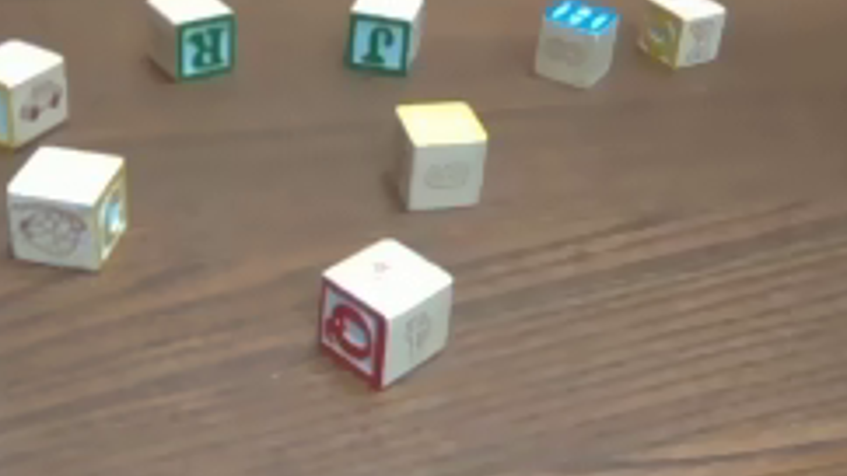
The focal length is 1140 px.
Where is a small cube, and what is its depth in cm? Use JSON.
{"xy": [390, 295], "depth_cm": 35.0}
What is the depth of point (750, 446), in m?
0.354
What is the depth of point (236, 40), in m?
0.525
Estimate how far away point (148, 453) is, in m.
0.324
